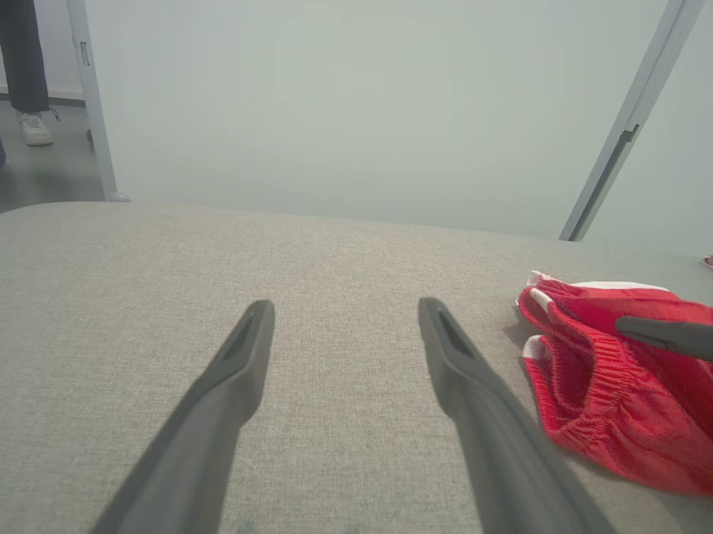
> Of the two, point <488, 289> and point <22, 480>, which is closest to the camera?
Point <22, 480> is closest.
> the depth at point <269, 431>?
191 mm, roughly.
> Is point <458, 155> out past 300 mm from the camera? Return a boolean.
True
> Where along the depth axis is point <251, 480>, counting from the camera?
The depth is 169 mm.
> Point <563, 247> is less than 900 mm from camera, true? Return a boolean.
True
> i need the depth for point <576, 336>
The depth is 218 mm.
